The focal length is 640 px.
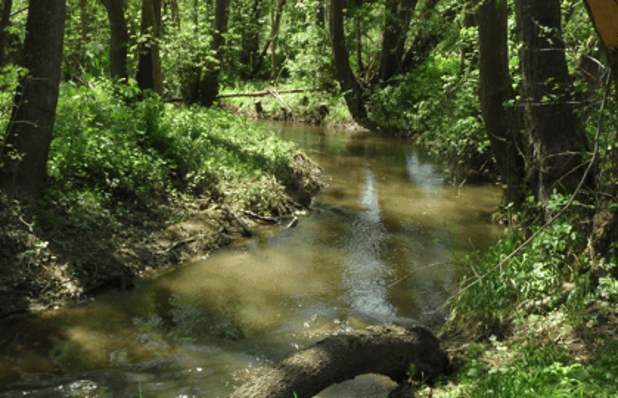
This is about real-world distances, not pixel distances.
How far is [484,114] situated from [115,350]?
18.5 ft

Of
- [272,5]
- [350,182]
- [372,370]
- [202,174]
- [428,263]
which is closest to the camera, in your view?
[372,370]

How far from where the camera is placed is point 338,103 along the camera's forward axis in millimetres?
22000

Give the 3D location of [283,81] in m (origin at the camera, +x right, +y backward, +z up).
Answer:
(-0.92, -24.17, 4.35)

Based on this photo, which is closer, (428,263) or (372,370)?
(372,370)

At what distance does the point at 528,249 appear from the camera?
20.7 ft

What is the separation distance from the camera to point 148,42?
42.3 ft

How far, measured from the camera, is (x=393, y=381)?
5.31 meters

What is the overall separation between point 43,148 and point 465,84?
276 inches

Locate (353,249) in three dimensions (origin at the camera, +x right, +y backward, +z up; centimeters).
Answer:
(63, -906, -73)

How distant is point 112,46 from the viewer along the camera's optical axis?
1260 cm

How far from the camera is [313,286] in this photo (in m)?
7.70

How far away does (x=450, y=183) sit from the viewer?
12875 millimetres

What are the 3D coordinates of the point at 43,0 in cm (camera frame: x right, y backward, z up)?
(-314, -780, 234)

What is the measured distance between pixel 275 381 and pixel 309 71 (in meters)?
20.0

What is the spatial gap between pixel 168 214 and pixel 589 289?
19.3ft

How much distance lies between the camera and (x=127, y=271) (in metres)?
7.79

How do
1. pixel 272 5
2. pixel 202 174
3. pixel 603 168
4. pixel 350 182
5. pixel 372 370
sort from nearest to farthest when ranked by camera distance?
pixel 372 370
pixel 603 168
pixel 202 174
pixel 350 182
pixel 272 5

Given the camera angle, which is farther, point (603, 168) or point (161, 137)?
point (161, 137)

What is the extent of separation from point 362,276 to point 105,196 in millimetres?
3593

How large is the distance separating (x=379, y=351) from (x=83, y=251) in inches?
174

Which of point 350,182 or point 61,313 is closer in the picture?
point 61,313

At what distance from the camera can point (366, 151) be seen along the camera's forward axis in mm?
16881
